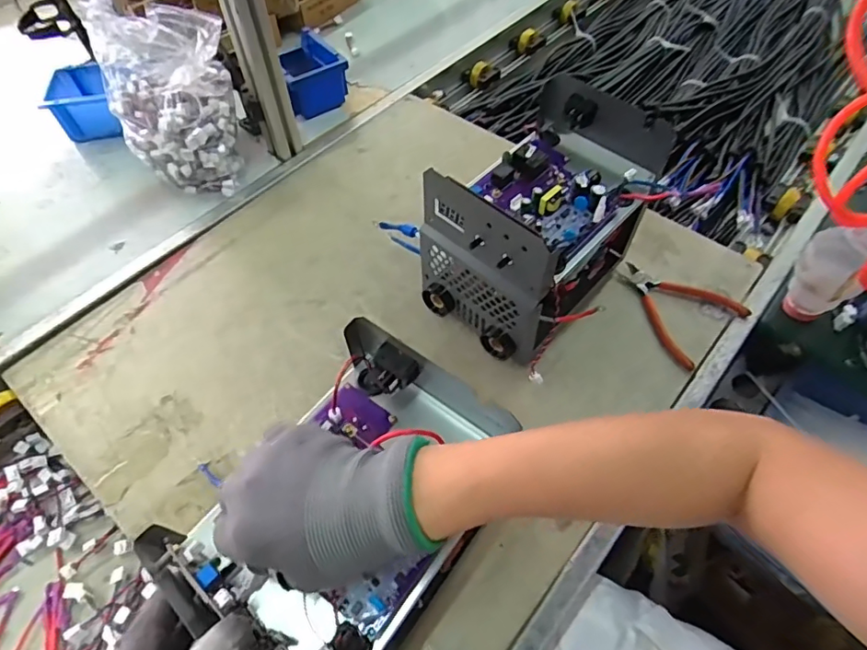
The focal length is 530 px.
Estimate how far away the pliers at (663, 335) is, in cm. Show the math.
Edge pixels: (617, 272), (750, 315)
Actual size parallel to the image plane ≈ 16.3 cm
Size in pixels = √((750 - 617)² + (315 - 272)²) = 140 px
Depth = focal length × actual size / size in pixels = 530 × 16.3 / 140 = 61.7 cm
